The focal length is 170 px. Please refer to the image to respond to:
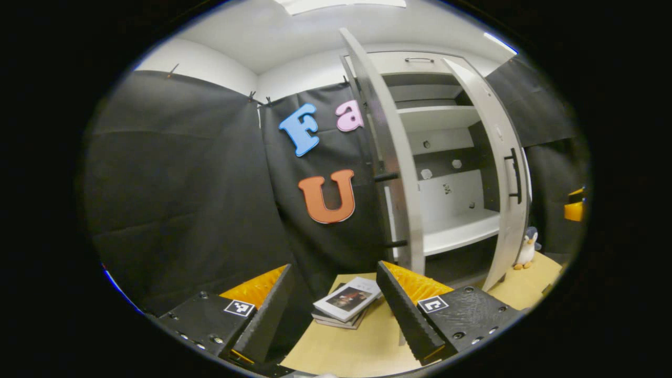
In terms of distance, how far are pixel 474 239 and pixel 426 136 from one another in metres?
0.49

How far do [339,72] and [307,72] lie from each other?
1.018ft

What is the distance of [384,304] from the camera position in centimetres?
51.5

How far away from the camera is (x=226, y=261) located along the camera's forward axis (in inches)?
22.08

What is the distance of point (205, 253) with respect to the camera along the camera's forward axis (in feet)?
1.58

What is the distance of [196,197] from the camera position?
1.637ft

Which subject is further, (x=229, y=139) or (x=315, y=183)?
(x=315, y=183)

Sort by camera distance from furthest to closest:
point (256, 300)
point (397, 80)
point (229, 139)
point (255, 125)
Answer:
point (255, 125), point (229, 139), point (397, 80), point (256, 300)

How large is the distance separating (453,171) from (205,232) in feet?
3.52

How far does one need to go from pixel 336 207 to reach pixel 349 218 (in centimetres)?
9.9

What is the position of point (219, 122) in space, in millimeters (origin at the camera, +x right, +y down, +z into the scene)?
(-564, -380, 604)

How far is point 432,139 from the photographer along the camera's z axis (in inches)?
23.54

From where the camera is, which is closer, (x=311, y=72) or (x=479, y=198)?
(x=479, y=198)

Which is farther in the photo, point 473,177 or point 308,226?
point 308,226

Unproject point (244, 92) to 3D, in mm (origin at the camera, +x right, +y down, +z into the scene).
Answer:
(-845, -1043, 1126)

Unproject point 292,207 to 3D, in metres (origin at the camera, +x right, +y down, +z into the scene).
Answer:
(-0.243, 0.103, 0.926)

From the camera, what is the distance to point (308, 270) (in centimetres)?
95.2

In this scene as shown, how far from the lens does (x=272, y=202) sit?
885 mm

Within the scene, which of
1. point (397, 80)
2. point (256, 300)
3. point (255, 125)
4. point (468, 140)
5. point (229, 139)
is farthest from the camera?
point (255, 125)

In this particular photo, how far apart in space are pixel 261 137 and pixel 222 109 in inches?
12.64

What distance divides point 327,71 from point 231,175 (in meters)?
1.31

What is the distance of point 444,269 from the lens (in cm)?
48.6

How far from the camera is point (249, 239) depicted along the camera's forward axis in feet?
2.29
